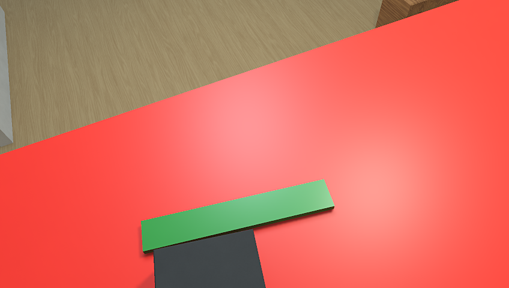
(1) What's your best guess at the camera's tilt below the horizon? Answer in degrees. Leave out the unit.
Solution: 54
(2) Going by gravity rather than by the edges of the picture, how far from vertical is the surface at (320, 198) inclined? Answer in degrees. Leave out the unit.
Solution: 90
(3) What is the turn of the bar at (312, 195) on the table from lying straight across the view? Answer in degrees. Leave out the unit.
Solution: 13
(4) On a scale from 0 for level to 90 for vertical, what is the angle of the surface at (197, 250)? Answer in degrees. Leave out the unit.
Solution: 0
